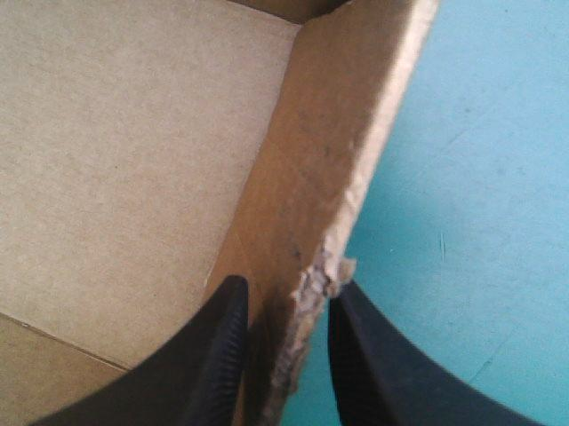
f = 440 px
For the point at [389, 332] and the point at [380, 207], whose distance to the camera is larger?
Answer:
The point at [380, 207].
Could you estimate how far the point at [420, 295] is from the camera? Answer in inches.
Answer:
Around 7.5 inches.
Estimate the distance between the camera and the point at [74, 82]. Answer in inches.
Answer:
Around 7.7 inches.
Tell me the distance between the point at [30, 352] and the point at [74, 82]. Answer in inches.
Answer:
Around 4.8 inches.
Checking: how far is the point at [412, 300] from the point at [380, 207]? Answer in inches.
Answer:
Around 1.7 inches.
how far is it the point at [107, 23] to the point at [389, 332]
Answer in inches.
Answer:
Around 6.8 inches.
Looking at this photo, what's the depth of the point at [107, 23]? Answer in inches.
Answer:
Around 7.5 inches.
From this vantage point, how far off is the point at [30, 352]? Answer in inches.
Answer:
Around 7.8 inches.
